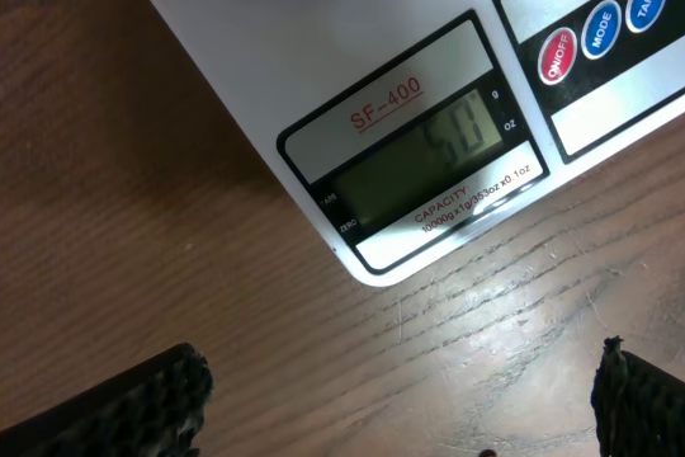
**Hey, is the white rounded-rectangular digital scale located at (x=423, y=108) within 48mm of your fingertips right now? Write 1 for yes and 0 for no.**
0

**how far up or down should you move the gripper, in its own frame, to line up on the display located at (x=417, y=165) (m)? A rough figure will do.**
In the gripper's frame, the vertical correction needed to align with the display located at (x=417, y=165) is 0.03m up.

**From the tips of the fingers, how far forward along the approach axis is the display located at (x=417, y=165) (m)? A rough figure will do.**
0.05m more.

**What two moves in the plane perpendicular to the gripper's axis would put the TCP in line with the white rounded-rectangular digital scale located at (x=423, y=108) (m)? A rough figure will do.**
It's 0.01m right and 0.05m up in the gripper's frame.

